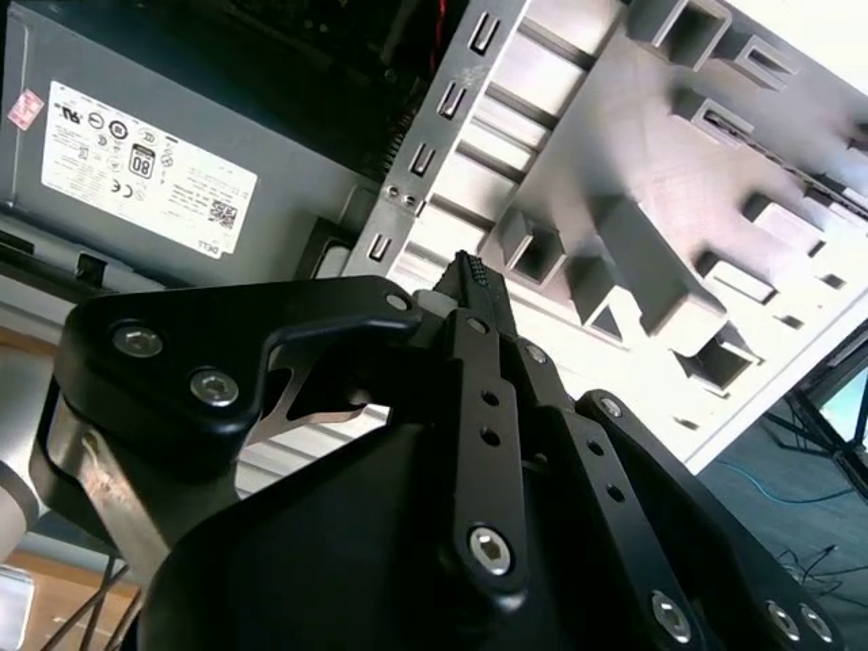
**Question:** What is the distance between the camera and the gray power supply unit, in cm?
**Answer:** 20.2 cm

